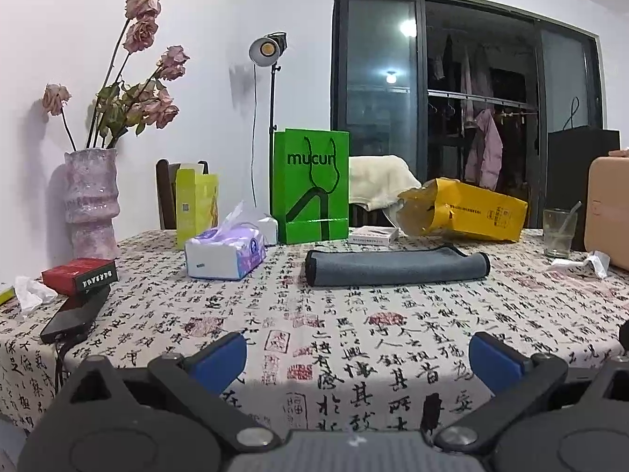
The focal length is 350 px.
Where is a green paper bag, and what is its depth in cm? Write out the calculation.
Pixel: (310, 185)
Opposite edges: (272, 186), (348, 186)
Size in the image = 348 - 272 = 76 px
Physical size: about 18.8 cm
Distance from the camera = focal length * physical size / size in the image = 350 * 18.8 / 76 = 86.6 cm
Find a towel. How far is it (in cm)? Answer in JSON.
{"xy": [396, 267], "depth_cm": 53.1}
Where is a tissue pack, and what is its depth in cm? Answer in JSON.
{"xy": [225, 253], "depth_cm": 51.7}
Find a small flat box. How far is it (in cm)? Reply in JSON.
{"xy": [374, 234], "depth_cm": 82.9}
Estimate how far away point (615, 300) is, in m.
0.434
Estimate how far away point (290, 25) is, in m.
2.030
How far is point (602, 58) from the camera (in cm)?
222.3
